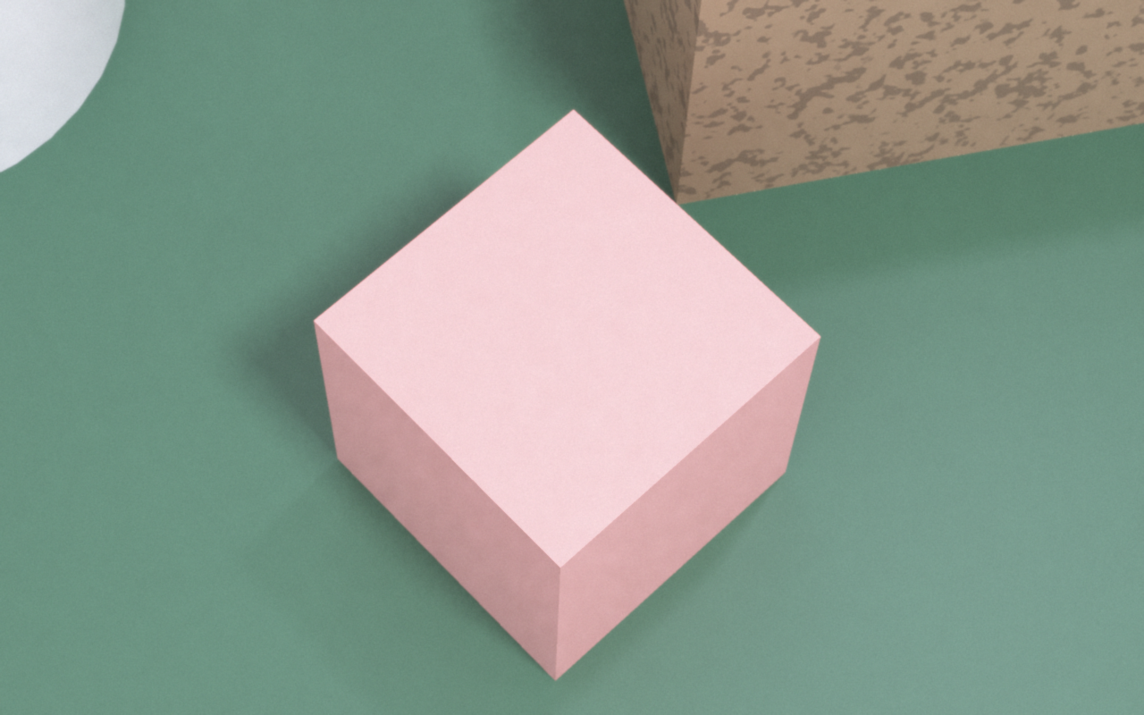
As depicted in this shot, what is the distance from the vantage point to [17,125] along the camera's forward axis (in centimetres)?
40.2

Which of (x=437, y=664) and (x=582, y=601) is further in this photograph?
(x=437, y=664)

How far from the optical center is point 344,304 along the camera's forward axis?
1.130 feet

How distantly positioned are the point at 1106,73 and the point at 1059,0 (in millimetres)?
29

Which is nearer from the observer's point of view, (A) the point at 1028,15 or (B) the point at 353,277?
(A) the point at 1028,15

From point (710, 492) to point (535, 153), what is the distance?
0.184 ft

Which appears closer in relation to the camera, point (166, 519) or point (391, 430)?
point (391, 430)

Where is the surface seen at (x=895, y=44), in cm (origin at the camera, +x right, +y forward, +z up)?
(5.0, 37.6, 4.8)

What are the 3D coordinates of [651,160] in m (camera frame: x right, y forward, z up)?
(0.013, 0.413, 0.033)

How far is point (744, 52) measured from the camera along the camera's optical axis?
1.211 ft

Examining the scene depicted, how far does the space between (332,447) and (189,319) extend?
33 millimetres

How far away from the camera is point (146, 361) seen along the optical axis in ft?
1.297

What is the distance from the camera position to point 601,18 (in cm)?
42.5

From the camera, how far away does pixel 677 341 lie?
0.343 metres

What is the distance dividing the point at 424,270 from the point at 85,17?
0.300ft

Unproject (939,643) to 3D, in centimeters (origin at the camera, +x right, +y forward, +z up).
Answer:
(5.7, 37.8, -4.4)

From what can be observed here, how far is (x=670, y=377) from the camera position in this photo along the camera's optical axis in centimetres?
34.1

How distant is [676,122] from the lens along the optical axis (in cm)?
39.5

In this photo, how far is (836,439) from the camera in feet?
1.286

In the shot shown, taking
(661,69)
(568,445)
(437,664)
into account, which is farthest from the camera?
(661,69)

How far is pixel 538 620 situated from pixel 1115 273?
0.119 m

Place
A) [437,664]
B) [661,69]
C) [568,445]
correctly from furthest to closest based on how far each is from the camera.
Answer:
[661,69], [437,664], [568,445]

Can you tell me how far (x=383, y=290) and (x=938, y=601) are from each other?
0.102 m
